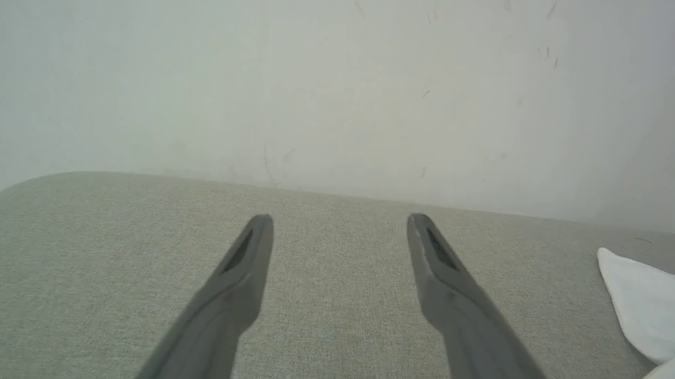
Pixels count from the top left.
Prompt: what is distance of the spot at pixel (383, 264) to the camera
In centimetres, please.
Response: About 31.9 centimetres

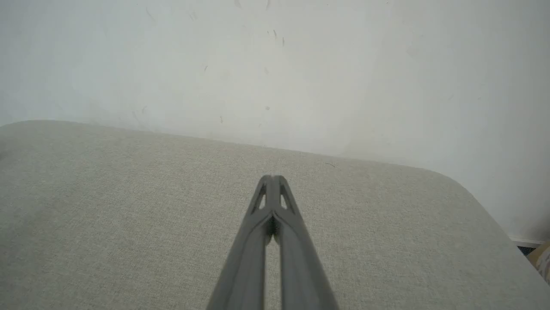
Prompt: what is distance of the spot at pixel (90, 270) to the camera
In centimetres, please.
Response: About 20.5 centimetres

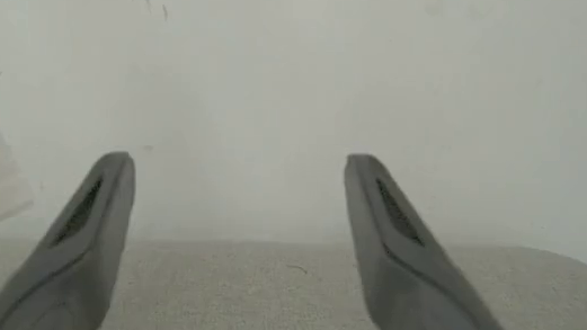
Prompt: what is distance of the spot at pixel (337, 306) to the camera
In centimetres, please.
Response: About 45.0 centimetres

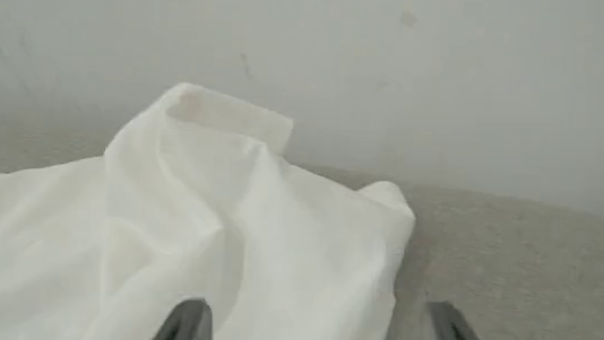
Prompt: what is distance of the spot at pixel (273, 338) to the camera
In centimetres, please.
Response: About 21.0 centimetres

